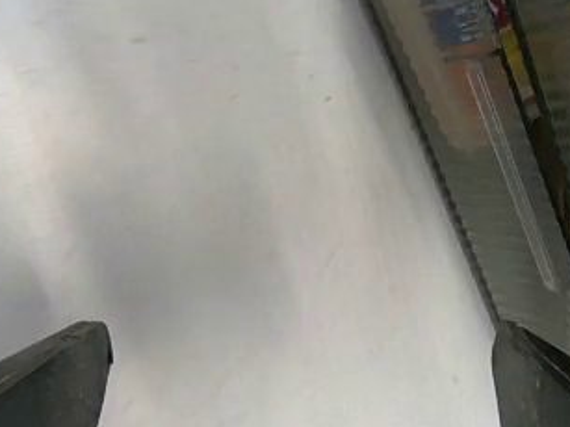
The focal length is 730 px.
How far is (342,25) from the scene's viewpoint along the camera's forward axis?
0.229 meters

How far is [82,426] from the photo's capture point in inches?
5.39

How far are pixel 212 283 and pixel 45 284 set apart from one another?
4.7cm

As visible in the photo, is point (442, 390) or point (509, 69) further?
point (442, 390)

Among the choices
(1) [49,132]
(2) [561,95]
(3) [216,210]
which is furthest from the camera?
(3) [216,210]

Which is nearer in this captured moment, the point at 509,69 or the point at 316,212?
the point at 509,69

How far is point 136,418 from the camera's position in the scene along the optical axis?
21.1cm

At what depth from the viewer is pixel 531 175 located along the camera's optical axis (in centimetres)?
19.1

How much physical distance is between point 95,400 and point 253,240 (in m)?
0.087

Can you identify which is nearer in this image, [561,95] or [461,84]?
[561,95]

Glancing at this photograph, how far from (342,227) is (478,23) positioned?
7.9cm

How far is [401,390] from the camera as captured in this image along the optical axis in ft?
0.814

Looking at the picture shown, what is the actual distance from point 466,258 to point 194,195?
101 millimetres

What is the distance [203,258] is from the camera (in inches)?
8.50

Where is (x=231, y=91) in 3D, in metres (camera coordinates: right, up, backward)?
(-0.015, 0.035, -0.216)

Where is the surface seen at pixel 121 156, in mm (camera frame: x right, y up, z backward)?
(-45, 15, -204)

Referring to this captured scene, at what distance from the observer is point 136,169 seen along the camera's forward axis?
0.677 ft

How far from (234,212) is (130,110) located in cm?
4.2

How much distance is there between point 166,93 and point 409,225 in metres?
0.092

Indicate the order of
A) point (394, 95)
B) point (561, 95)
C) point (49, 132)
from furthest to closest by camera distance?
point (394, 95) → point (49, 132) → point (561, 95)

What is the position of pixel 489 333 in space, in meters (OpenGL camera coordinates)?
(0.075, -0.044, -0.262)

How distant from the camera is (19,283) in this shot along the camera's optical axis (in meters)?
0.196

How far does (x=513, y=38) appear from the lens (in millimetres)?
173
